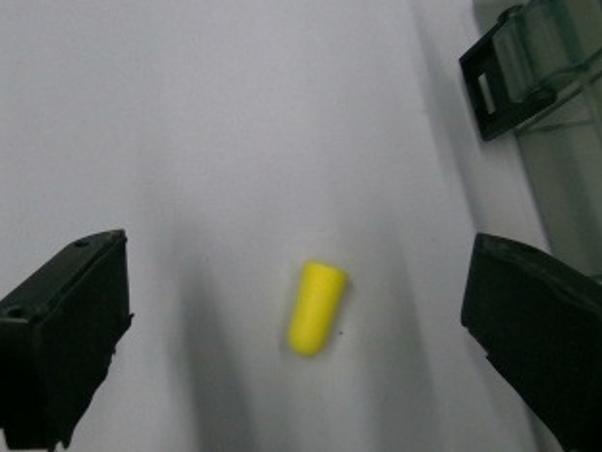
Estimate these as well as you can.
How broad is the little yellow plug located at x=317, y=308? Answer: 1.1 centimeters
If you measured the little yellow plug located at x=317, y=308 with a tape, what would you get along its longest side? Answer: 2.4 centimeters
